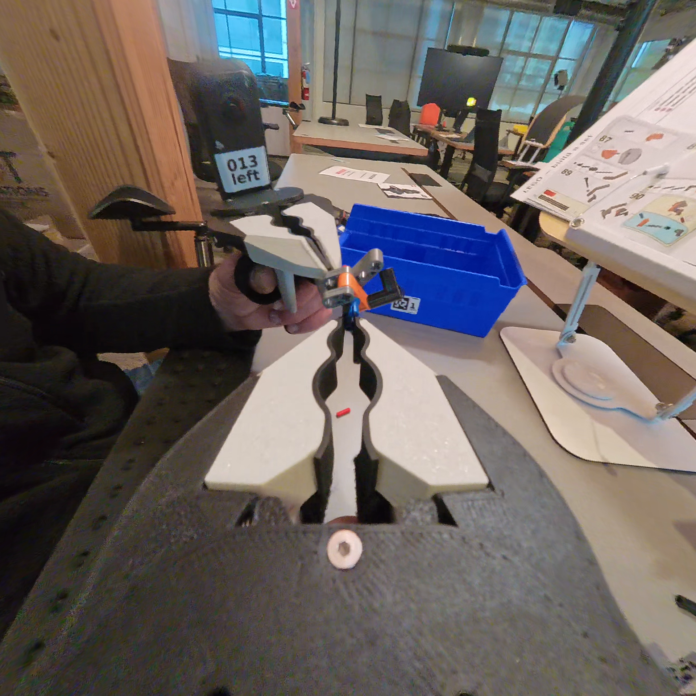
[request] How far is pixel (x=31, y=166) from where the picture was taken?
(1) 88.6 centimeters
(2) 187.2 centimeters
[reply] 2
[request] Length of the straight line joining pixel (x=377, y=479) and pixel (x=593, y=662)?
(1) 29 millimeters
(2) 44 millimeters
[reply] 2
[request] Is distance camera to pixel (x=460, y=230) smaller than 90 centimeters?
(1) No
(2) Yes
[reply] 2
